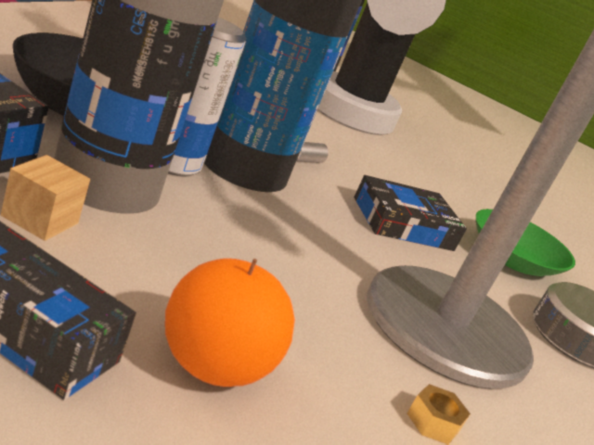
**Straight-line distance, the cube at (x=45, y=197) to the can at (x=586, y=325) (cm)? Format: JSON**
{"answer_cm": 43.6}

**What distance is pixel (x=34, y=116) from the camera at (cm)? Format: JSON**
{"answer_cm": 55.3}

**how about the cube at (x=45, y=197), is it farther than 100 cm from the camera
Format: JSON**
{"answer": false}

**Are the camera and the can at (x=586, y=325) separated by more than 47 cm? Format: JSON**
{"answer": true}

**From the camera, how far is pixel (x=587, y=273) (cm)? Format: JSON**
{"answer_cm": 81.5}

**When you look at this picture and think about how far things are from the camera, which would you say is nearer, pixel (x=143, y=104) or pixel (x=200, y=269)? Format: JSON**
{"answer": "pixel (x=200, y=269)"}

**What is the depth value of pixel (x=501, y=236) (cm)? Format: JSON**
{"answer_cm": 54.7}

